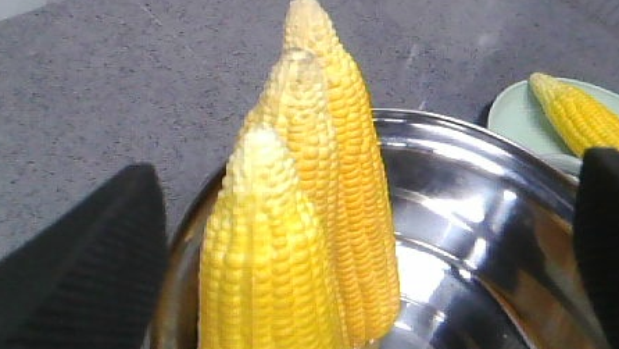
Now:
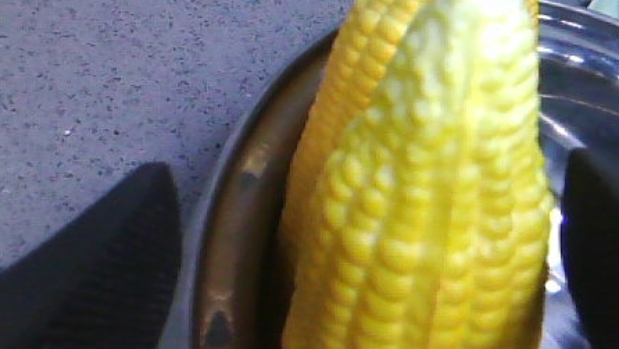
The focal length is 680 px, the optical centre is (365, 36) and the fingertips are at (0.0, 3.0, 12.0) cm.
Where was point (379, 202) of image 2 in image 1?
[224, 236]
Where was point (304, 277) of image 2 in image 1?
[201, 285]
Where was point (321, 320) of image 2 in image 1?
[207, 303]
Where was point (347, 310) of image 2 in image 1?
[215, 293]
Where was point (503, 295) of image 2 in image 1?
[287, 278]
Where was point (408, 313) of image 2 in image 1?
[241, 290]
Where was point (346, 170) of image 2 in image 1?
[211, 223]
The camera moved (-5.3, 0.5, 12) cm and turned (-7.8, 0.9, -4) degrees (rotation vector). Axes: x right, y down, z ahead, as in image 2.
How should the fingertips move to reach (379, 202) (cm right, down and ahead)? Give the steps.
Same point in image 1: (224, 236)
Lens distortion: small
Without the rotation = (224, 236) rotated by (7.8, -0.9, 4) degrees = (207, 129)
Disparity in x = 207 − 379 = -172 px
Pixels from centre = 207 − 365 = -158 px
Depth = (focal length × move right − pixels from centre × move ahead) ÷ disparity = (680 × (-5.3) − (-158) × 12) ÷ (-172) = (-3604 − (-1896)) ÷ (-172) = -1708 ÷ (-172) = 9.9 cm
Right of the camera = (x − centre x) × depth ÷ focal length = (379 − 365) × 9.9 ÷ 680 = 0.2 cm
Down from the camera = (y − centre y) × depth ÷ focal length = (202 − 36) × 9.9 ÷ 680 = 2.4 cm
Offset = (right, down, depth) − fingertips = (0.2, 2.4, 9.9) − (0.0, 3.0, 12.0) = (0.2, -0.6, -2.1) cm
Between the fingers? maybe
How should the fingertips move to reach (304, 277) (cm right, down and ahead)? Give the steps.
Same point in image 1: (201, 285)
Lens distortion: small
Without the rotation = (201, 285) rotated by (7.8, -0.9, 4) degrees = (183, 173)
Disparity in x = 183 − 304 = -121 px
Pixels from centre = 183 − 365 = -182 px
Depth = (focal length × move right − pixels from centre × move ahead) ÷ disparity = (680 × (-5.3) − (-182) × 12) ÷ (-121) = (-3604 − (-2184)) ÷ (-121) = -1420 ÷ (-121) = 11.7 cm
Right of the camera = (x − centre x) × depth ÷ focal length = (304 − 365) × 11.7 ÷ 680 = -1.0 cm
Down from the camera = (y − centre y) × depth ÷ focal length = (277 − 36) × 11.7 ÷ 680 = 4.1 cm
Offset = (right, down, depth) − fingertips = (-1.0, 4.1, 11.7) − (0.0, 3.0, 12.0) = (-1.0, 1.1, -0.3) cm
Between the fingers? yes
